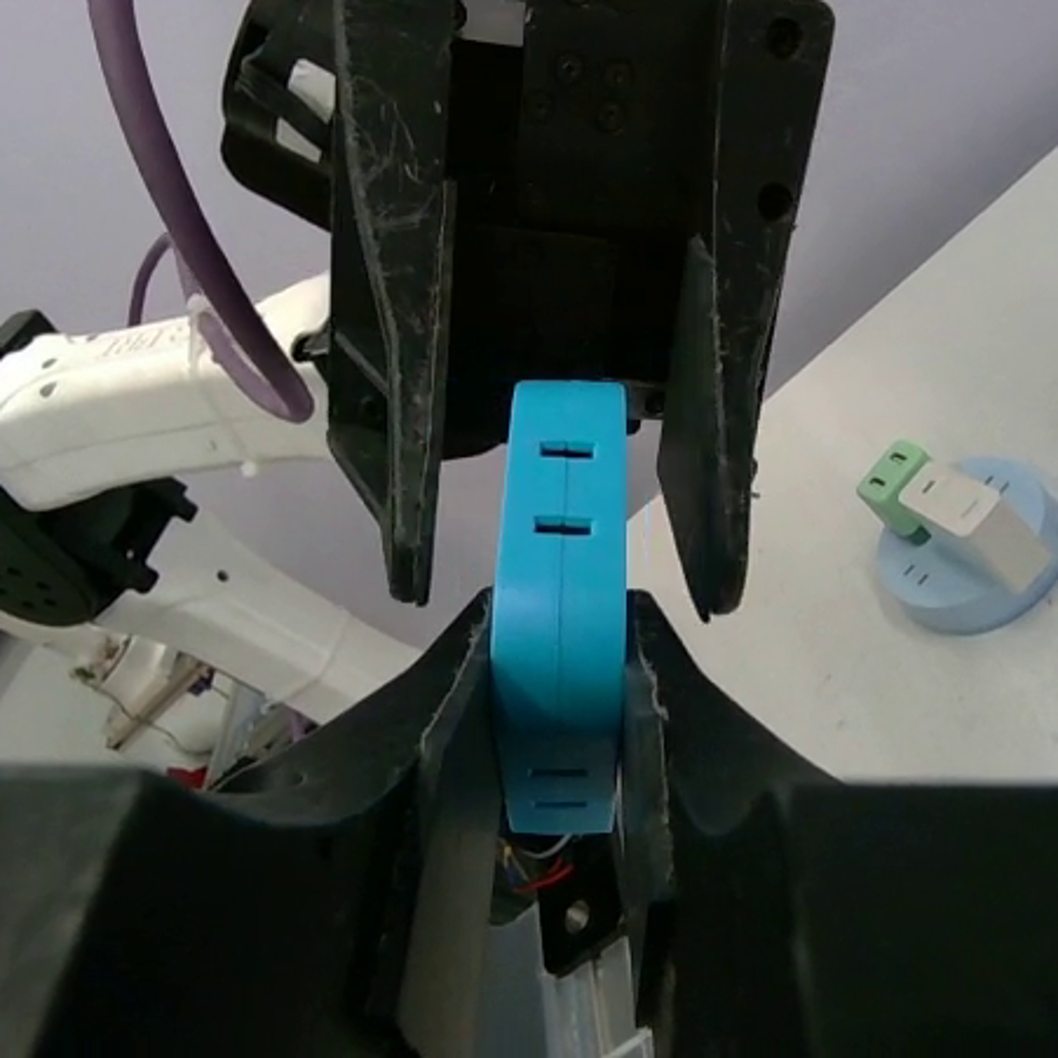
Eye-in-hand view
Which side is the blue plug near <564, 496> on compared to the green-and-white plug near <932, 503> in the image, right or left? left
Is the blue plug near <564, 496> at a larger or smaller distance from the camera than the green-and-white plug near <932, 503>? Say farther or closer. closer
From this view, does the blue plug near <564, 496> appear narrower than 35 mm? yep
